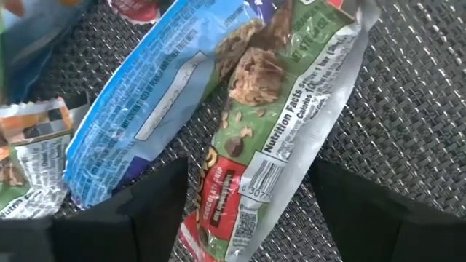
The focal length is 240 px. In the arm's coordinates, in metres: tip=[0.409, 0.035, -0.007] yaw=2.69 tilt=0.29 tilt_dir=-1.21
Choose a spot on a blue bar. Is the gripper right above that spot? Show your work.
Blue bar: pixel (145, 102)
Spot straight below the gripper: (256, 165)
Error right in the picture ≈ -0.042 m
Error up in the picture ≈ 0.032 m
Picture right, in the arm's axes = (cos(yaw), sin(yaw)) = (cos(2.69), sin(2.69)) = (-0.900, 0.436)
Picture up, in the arm's axes = (-sin(yaw), cos(yaw)) = (-0.436, -0.900)
Move = error right * picture right + error up * picture up = -0.042 * (-0.900, 0.436) + 0.032 * (-0.436, -0.900) = (0.024, -0.047) m
New position = tip + move = (0.409, 0.035) + (0.024, -0.047) = (0.433, -0.012) m
Distance to move = sqrt(0.024^2 + (-0.047)^2) = 0.053 m
Lined up (within 0.02 m)? 0.053 >= 0.02, so no
